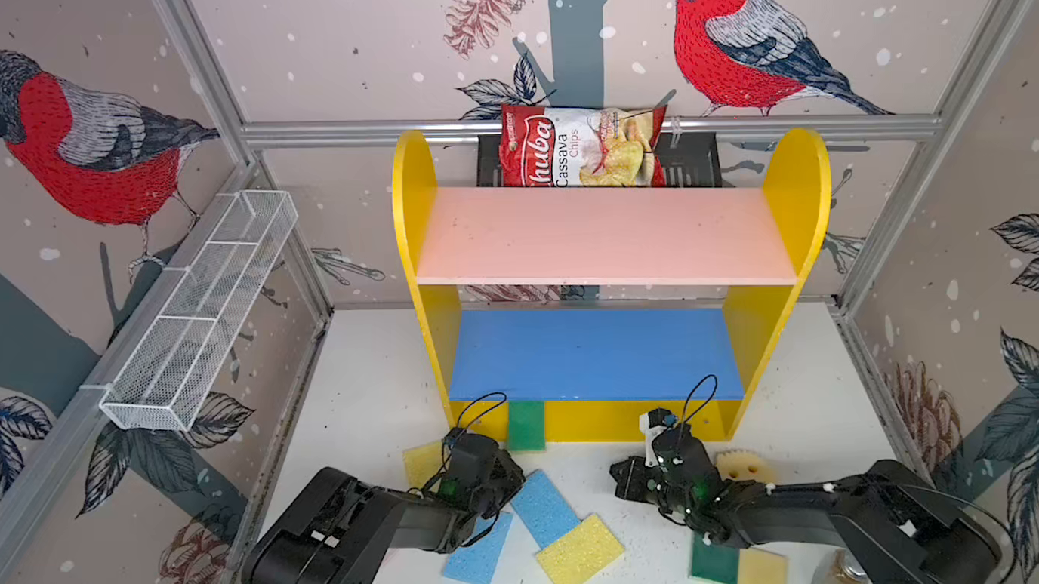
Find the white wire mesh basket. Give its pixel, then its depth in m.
(162, 382), 0.710 m
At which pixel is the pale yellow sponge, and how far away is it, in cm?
(761, 576), 84.3 cm
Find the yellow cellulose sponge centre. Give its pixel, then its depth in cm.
(581, 551), 86.8 cm
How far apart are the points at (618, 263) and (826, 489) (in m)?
0.358
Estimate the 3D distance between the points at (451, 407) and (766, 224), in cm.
57.0
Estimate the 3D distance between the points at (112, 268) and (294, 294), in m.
0.461
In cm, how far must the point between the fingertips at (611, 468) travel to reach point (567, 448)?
9.1
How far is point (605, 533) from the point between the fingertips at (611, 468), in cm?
10.6
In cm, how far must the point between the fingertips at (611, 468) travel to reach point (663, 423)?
14.0
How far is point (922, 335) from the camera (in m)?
1.103
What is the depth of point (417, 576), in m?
0.855
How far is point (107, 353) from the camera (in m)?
0.676
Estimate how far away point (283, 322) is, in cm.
114.7
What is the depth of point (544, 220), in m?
0.774
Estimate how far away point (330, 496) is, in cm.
51.5
